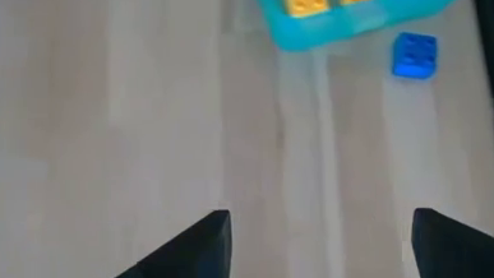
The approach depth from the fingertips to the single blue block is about 26.5cm.
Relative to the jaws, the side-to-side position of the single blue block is 10.6cm to the right.
